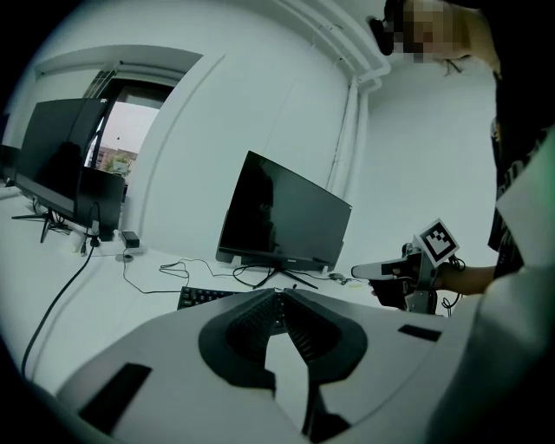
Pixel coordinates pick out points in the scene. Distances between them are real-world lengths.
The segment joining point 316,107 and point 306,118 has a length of 17.2 centimetres.
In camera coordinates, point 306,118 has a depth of 74.8 centimetres.
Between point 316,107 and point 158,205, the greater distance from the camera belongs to point 316,107.
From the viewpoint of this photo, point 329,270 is 86.5 centimetres away.
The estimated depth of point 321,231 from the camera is 62.1 centimetres.
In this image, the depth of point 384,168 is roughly 90.3 centimetres.
